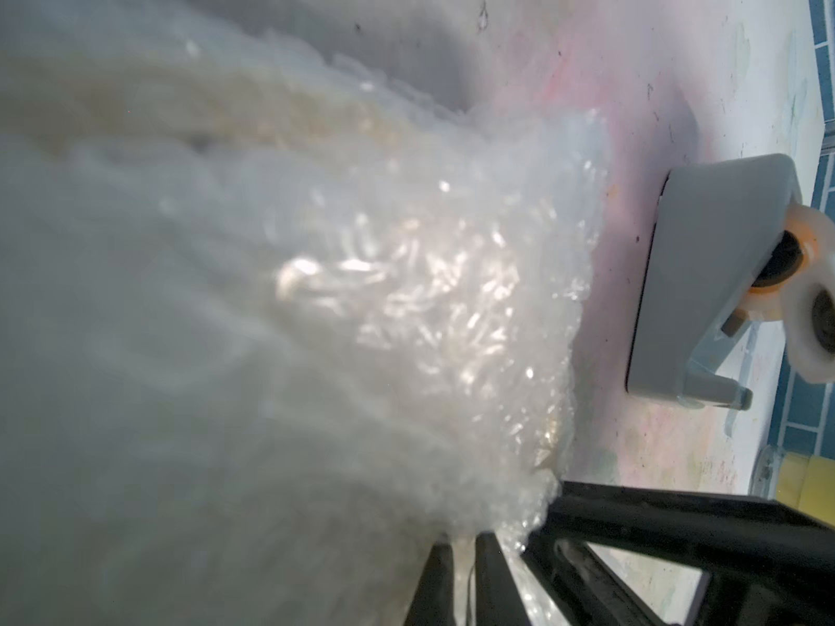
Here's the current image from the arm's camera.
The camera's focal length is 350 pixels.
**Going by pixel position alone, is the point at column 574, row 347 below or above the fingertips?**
above

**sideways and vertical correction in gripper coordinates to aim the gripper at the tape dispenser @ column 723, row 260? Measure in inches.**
4.6 inches right, 1.6 inches up

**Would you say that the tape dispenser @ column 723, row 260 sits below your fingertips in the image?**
no

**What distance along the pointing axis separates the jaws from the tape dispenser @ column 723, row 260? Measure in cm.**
9.1 centimeters

